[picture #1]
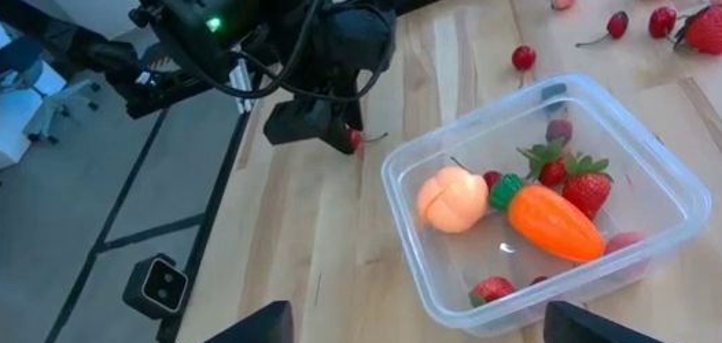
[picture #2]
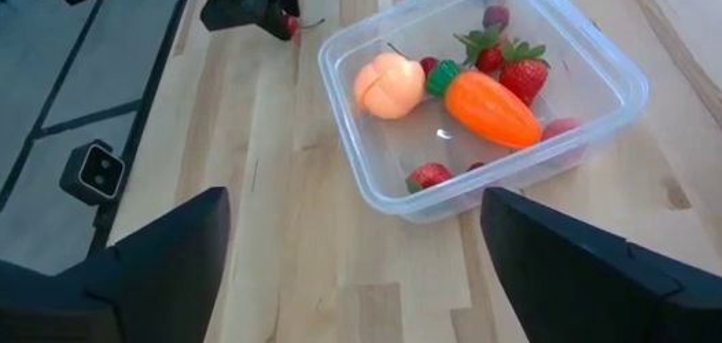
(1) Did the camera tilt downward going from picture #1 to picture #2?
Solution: Yes
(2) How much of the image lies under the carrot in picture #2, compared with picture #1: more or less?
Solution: More
